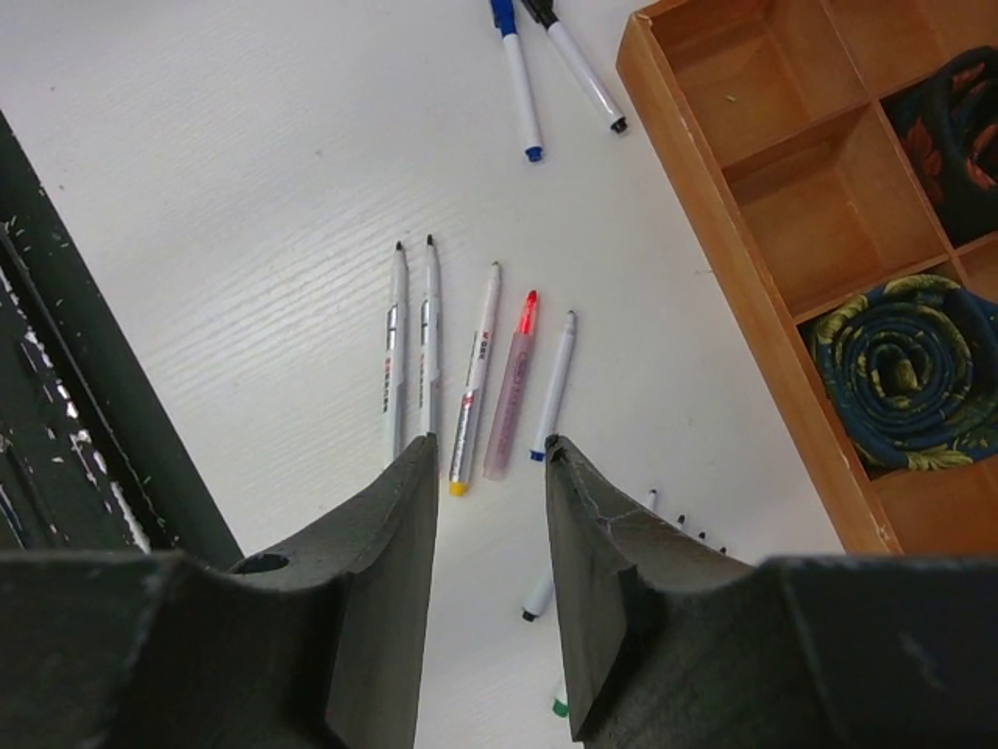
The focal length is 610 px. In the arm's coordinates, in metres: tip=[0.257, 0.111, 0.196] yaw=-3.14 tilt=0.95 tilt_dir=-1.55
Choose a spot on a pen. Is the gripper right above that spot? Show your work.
Pen: pixel (470, 412)
Where the gripper would land: (502, 427)
Offset right in the picture ≈ -0.018 m
Offset up in the picture ≈ 0.008 m
Picture right, in the arm's axes = (cos(yaw), sin(yaw)) = (cos(-3.14), sin(-3.14)) = (-1.000, -0.002)
Picture up, in the arm's axes = (-sin(yaw), cos(yaw)) = (0.002, -1.000)
Move = offset right · picture right + offset up · picture up = -0.018 · (-1.000, -0.002) + 0.008 · (0.002, -1.000) = (0.018, -0.008) m
New position = tip + move = (0.257, 0.111) + (0.018, -0.008) = (0.275, 0.103) m
Distance to move = √(0.018² + (-0.008)²) = 0.01970 m
Lined up (within 0.02 m)? 0.01970 < 0.02, so yes
